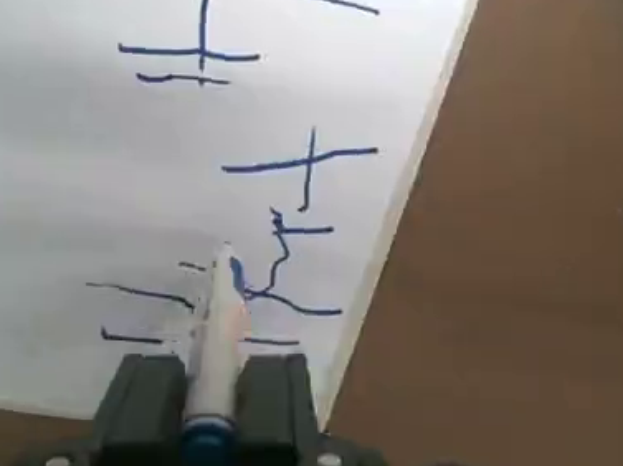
Which of these is closer to the viewer: the point at (25, 296) or the point at (166, 451)? Tell me briefly.
Answer:
The point at (166, 451) is nearer the lens.
what's the real distance the point at (93, 311) to the point at (261, 175)
(in m) Tell me briefly.
Answer:
Somewhere around 0.097m.
Distance of the point at (93, 311) from the lens (m)? Tell me briefly.
Answer:
Maybe 0.282m.
Quick sanity check: the point at (518, 139) more than 0.62m out from the camera?
Answer:
Nope
What depth does the camera see the point at (261, 175) at (m)? Tell me briefly.
Answer:
About 0.278m.
Q: distance between the point at (106, 342) and the point at (25, 296) (m)? Tell me briefly.
Answer:
Close to 0.042m.
Could you tell me how far apart the point at (166, 451) and the point at (518, 139) really are (m)? Tell me briefly.
Answer:
I get 0.242m.
